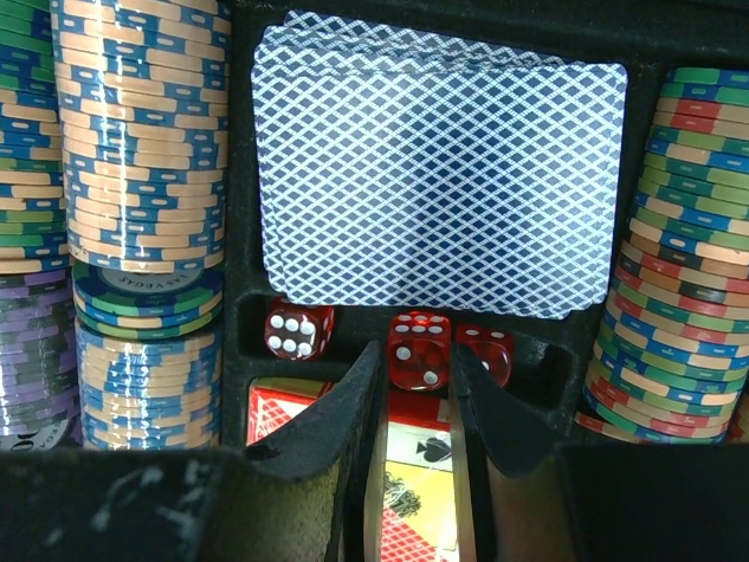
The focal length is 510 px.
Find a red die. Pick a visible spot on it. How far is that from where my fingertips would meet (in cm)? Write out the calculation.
Where the fingertips would meet: pixel (424, 352), depth ~ 14.9 cm
Red die: pixel (418, 328), depth ~ 15.0 cm
Forward = object depth - fingertip depth = 15.0 - 14.9 = 0.1 cm
Right of the fingertips ~ -0.2 cm
Down from the fingertips ~ -0.7 cm
Straight-line distance = sqrt(forward**2 + right**2 + down**2) = sqrt(0.1**2 + (-0.2)**2 + (-0.7)**2) = 0.7 cm
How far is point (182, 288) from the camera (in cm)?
14.2
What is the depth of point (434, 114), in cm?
12.6
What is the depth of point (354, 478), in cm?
6.2
